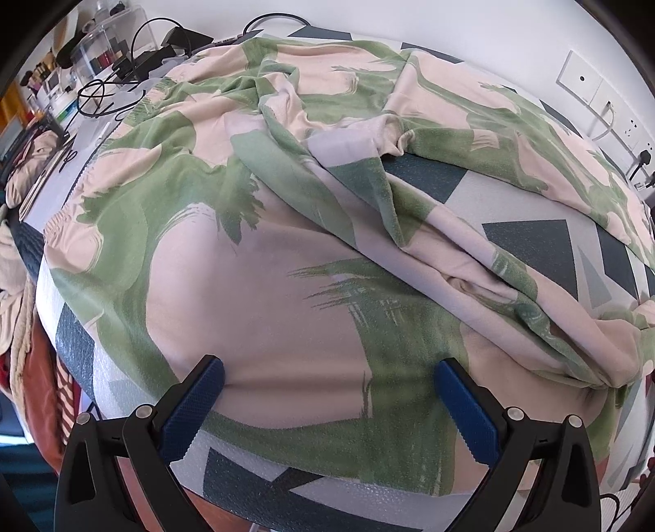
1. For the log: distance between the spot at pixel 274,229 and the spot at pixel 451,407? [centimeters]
Approximately 12.1 cm.
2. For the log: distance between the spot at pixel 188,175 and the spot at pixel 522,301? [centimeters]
Approximately 22.3 cm.
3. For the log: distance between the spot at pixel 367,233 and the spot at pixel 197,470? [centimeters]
Approximately 15.6 cm.
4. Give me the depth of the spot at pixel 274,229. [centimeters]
Approximately 12.9 cm.
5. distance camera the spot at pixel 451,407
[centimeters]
Approximately 8.7 cm.
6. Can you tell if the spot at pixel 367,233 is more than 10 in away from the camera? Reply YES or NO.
NO.
